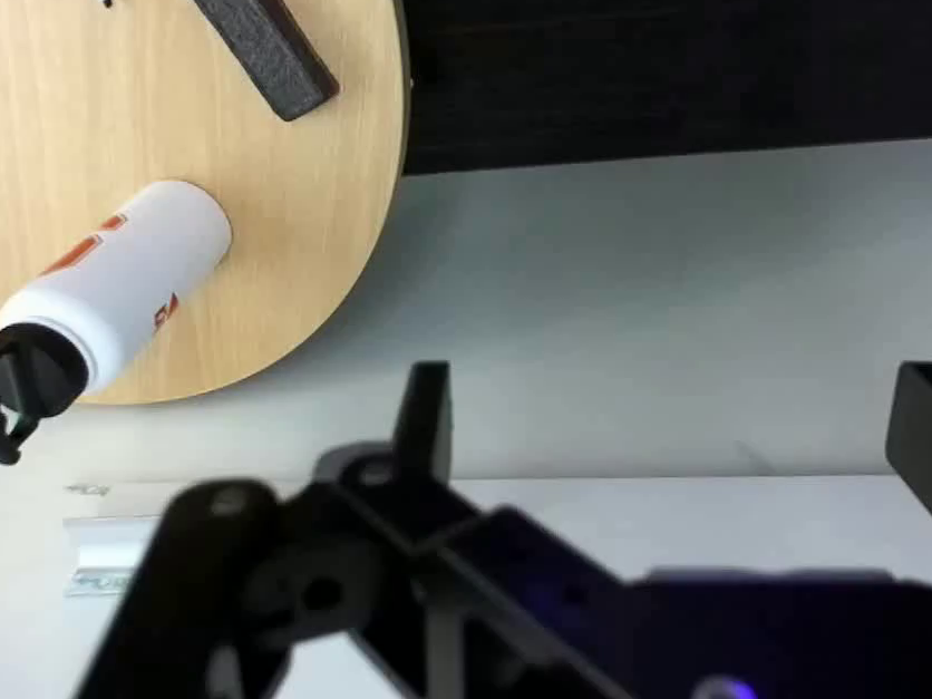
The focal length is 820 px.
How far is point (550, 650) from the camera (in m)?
0.078
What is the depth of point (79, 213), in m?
0.756
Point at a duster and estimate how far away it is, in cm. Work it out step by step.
Pixel: (263, 35)
Edges: (234, 56), (293, 17)
Apparent size = sqrt((293 - 234)^2 + (56 - 17)^2) = 71 px
Actual size ≈ 5.5 cm
Depth = focal length * actual size / apparent size = 820 * 5.5 / 71 = 63.5 cm
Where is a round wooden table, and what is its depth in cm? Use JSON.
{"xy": [86, 108], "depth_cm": 70.0}
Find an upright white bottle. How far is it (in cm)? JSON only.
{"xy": [130, 277], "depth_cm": 63.4}
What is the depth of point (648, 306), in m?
0.956
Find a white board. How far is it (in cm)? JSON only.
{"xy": [664, 521], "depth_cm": 64.6}
